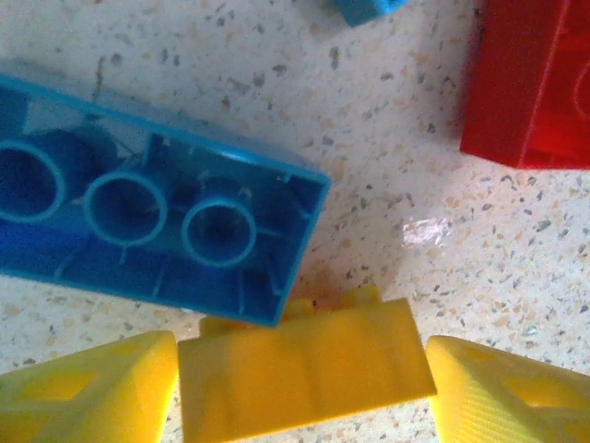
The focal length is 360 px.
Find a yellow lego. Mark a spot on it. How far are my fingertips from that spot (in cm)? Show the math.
Where the fingertips would meet: at (299, 352), depth: about 9.3 cm
Yellow lego: at (253, 382), depth: about 6.7 cm
Forward = object depth - fingertip depth = 6.7 - 9.3 = -2.6 cm
Right of the fingertips: about -0.9 cm
Down from the fingertips: about -0.4 cm
Straight-line distance = sqrt(forward^2 + right^2 + down^2) = sqrt((-2.6)^2 + (-0.9)^2 + (-0.4)^2) = 2.8 cm
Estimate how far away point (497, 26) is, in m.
0.073
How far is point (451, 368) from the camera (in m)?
0.078
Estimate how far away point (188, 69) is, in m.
0.073
